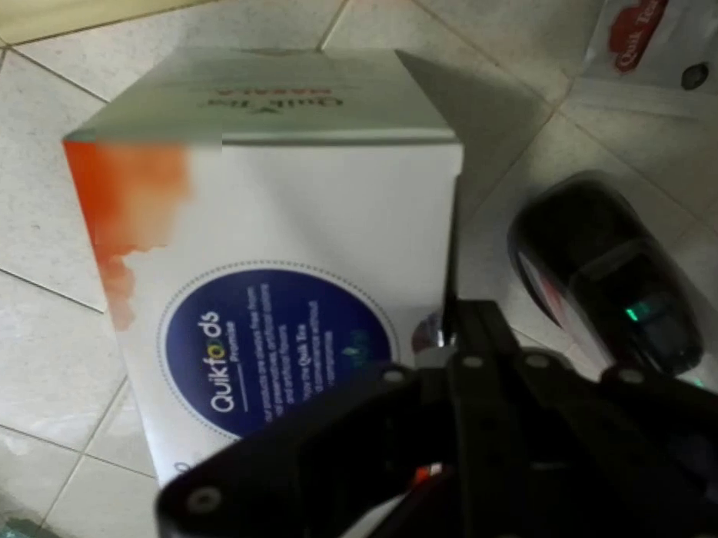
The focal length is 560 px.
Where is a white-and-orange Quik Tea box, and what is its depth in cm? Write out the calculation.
Location: (270, 254)
Edges: (103, 287), (453, 187)
Span in pixels = sqrt((453 - 103)^2 + (287 - 187)^2) = 364 px
True span: about 9.2 cm
Distance = focal length * true span / span in pixels = 560 * 9.2 / 364 = 14.2 cm
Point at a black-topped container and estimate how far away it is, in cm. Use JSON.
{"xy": [600, 260], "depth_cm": 22.5}
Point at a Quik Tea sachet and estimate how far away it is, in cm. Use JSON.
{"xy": [651, 58], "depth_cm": 25.5}
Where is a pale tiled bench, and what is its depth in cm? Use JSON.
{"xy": [24, 331], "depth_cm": 30.8}
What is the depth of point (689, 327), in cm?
20.9
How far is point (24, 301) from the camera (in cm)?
29.9
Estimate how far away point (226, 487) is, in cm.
8.8
